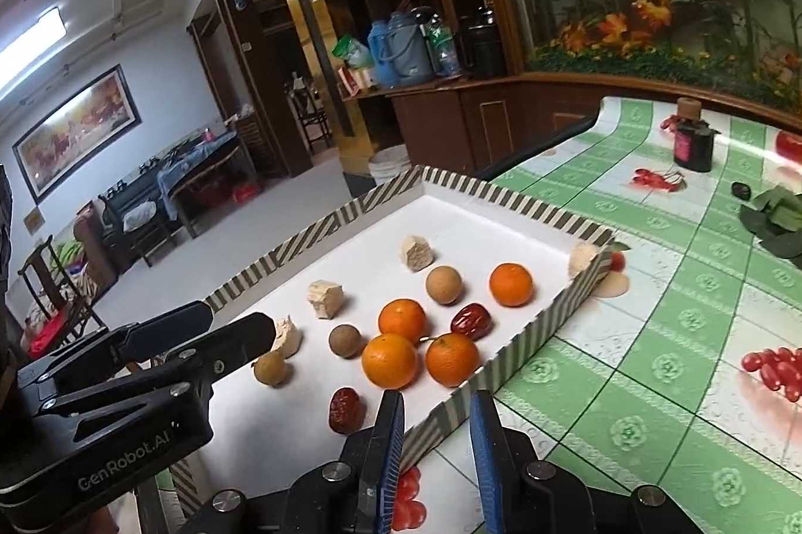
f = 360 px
### To get to the wrinkled red date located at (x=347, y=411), does the brown fruit located at (x=445, y=286) need to travel up or down in the frame?
A) down
B) up
A) down

### Does the brown fruit located at (x=445, y=286) have a width below 5 centimetres?
A) Yes
B) No
A) Yes

### Tell me the move, in the camera's own directions (left/right, up/down, forward/back), that brings the brown fruit located at (x=445, y=286) to where the large orange located at (x=390, y=358) is.
A) left: 3.4 centimetres / up: 4.4 centimetres / back: 4.4 centimetres
B) right: 3.4 centimetres / up: 4.4 centimetres / back: 4.4 centimetres
C) right: 3.4 centimetres / down: 4.4 centimetres / back: 4.4 centimetres
D) left: 3.4 centimetres / down: 4.4 centimetres / back: 4.4 centimetres
D) left: 3.4 centimetres / down: 4.4 centimetres / back: 4.4 centimetres

